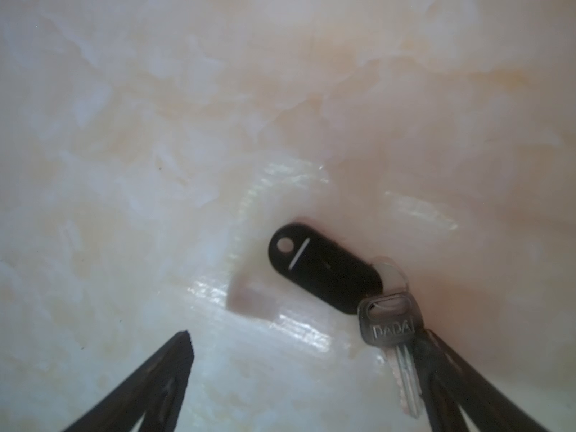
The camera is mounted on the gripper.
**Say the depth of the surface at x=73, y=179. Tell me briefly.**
About 12 cm.

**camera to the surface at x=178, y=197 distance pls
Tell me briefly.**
Around 11 cm.

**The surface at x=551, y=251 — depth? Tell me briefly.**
Approximately 8 cm.

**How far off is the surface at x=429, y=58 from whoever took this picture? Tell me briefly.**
About 8 cm.

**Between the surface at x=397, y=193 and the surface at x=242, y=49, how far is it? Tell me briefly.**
They're about 8 cm apart.

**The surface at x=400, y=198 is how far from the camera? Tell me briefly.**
That's 9 cm.

